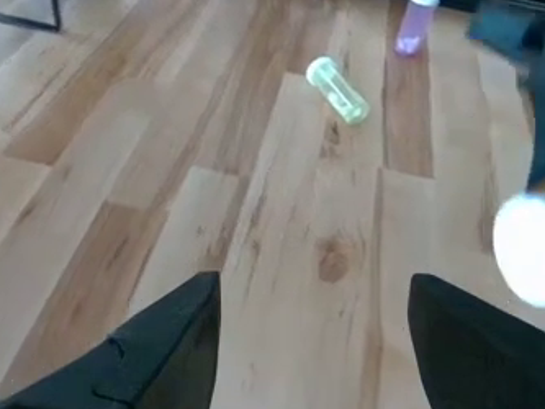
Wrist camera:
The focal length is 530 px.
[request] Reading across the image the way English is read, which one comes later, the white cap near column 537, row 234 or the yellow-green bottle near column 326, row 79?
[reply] the white cap
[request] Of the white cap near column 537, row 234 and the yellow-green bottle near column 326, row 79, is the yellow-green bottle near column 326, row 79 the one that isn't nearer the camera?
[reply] yes
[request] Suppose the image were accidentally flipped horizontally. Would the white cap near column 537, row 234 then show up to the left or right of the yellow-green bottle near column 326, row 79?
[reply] left
